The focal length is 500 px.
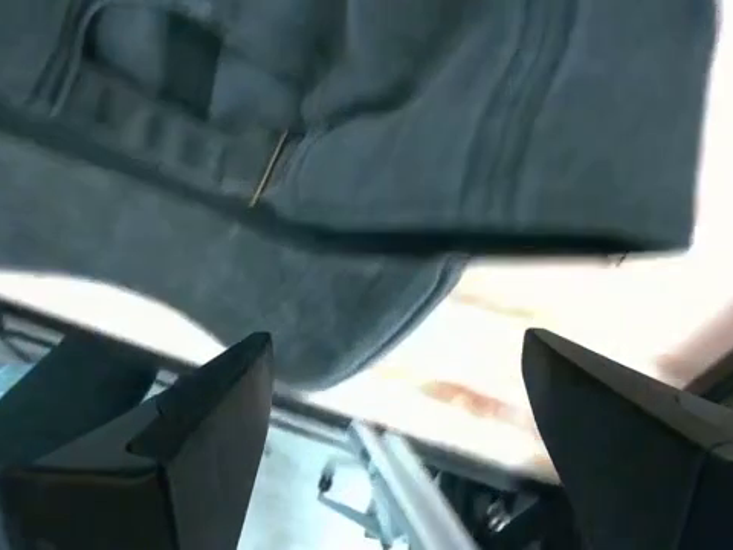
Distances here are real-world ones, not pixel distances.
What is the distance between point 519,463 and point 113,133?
22.9 centimetres

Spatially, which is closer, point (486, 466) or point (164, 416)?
point (164, 416)

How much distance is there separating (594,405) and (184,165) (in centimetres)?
14.6

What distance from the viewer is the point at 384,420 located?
25.0 cm

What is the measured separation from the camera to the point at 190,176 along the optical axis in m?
0.171

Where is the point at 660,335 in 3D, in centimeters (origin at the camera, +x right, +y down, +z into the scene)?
(10.3, 2.1, 17.4)

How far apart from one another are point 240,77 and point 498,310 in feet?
0.390

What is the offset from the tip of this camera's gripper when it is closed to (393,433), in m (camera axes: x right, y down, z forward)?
(0.005, 0.063, 0.147)

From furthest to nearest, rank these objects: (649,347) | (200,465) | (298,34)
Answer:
(649,347)
(298,34)
(200,465)

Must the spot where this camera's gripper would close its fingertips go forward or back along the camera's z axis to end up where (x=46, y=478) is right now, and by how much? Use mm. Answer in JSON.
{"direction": "back", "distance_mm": 72}

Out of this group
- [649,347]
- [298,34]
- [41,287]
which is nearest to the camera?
[298,34]

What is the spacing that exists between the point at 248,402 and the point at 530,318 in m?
0.129

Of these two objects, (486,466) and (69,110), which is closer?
(69,110)

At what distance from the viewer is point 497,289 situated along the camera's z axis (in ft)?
0.585

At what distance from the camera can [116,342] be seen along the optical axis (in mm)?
256

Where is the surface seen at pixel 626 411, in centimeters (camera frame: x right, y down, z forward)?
(3.8, 2.0, 7.3)

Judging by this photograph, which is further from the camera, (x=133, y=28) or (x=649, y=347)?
(x=649, y=347)

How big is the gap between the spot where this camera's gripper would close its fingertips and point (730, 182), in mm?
103

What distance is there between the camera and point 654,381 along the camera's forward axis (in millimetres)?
81

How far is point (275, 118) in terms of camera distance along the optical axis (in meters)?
0.153

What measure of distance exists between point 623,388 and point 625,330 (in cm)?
11.2

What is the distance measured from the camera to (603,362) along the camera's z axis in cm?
8.9

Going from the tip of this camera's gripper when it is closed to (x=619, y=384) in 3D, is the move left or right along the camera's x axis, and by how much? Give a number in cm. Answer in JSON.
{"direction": "right", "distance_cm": 3.1}

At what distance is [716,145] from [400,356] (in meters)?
0.133

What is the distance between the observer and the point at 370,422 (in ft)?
0.831

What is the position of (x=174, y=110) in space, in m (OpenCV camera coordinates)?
(-0.062, -0.053, 0.159)

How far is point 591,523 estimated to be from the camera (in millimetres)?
82
